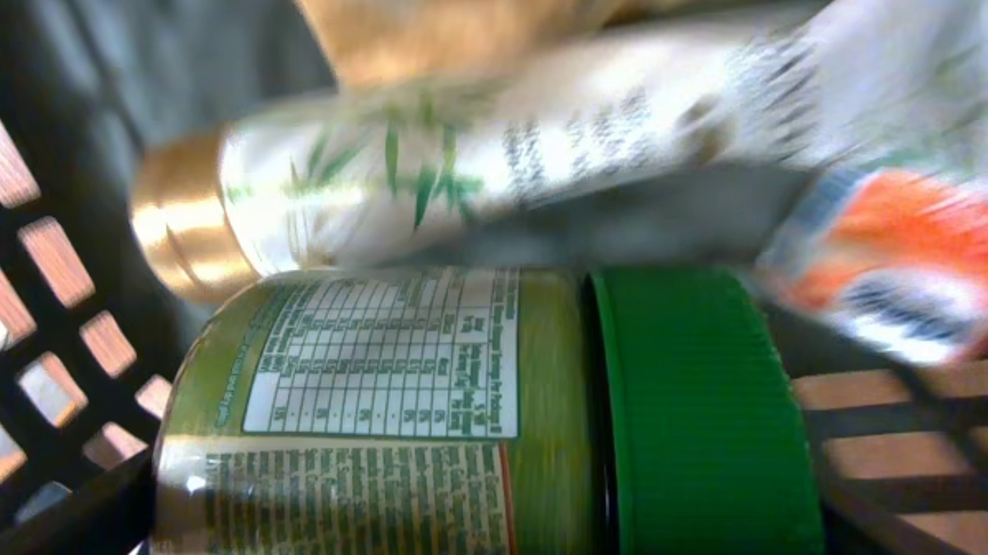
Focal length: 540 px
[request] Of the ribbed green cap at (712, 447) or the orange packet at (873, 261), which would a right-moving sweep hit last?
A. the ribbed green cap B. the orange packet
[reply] B. the orange packet
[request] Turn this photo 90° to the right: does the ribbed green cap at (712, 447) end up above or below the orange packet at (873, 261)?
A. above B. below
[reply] A. above
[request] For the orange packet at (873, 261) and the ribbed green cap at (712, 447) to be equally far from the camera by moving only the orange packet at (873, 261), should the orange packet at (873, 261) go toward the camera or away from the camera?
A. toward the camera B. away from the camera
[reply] A. toward the camera
